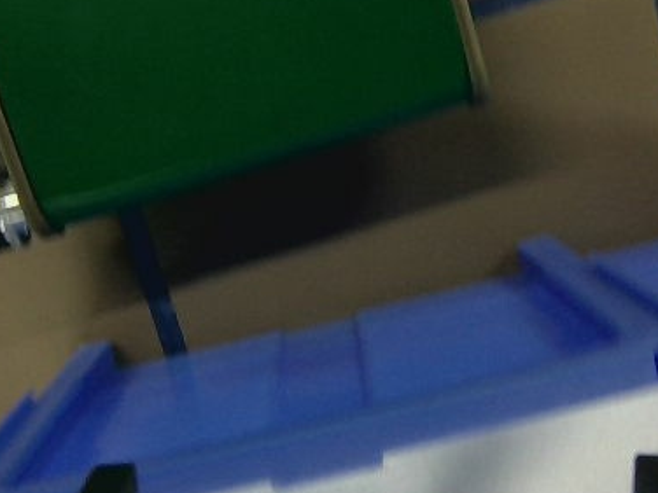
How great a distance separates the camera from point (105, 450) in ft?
0.895

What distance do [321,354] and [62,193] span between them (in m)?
0.113

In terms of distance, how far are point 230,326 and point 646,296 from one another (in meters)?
0.167

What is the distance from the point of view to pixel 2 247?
10.76 inches

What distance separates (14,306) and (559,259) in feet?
0.741

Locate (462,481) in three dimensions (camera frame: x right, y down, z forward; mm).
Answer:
(52, 92, 328)

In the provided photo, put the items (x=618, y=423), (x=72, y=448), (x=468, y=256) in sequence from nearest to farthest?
(x=72, y=448) → (x=618, y=423) → (x=468, y=256)

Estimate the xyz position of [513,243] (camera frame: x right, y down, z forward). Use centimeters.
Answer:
(7.8, -0.1, 34.6)

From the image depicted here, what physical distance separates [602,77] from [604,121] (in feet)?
0.060

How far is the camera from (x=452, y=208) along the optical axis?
34.1 cm

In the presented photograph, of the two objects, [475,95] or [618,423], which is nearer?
[475,95]

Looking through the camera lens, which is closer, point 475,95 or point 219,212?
point 475,95

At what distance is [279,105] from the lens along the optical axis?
0.262 metres

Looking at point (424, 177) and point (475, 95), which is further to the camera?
point (424, 177)

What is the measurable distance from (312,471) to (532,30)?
0.204 m

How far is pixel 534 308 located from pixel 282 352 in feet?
0.322

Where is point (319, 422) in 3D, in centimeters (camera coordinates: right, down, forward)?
(-0.3, 4.7, 22.3)

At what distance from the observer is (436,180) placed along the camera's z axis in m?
0.339

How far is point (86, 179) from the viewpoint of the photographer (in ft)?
0.869

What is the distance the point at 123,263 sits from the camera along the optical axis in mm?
341

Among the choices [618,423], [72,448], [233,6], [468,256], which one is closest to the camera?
[233,6]

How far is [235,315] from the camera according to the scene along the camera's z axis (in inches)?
13.56

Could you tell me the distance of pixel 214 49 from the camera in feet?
0.849
